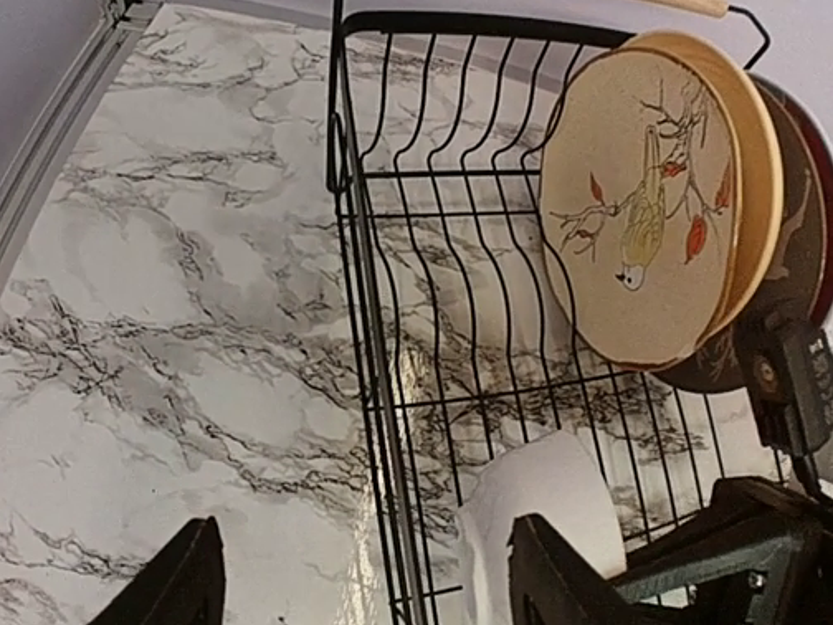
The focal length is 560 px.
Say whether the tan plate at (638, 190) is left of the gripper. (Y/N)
N
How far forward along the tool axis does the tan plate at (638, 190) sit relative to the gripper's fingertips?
Roughly 0.243 meters ahead of the tips.
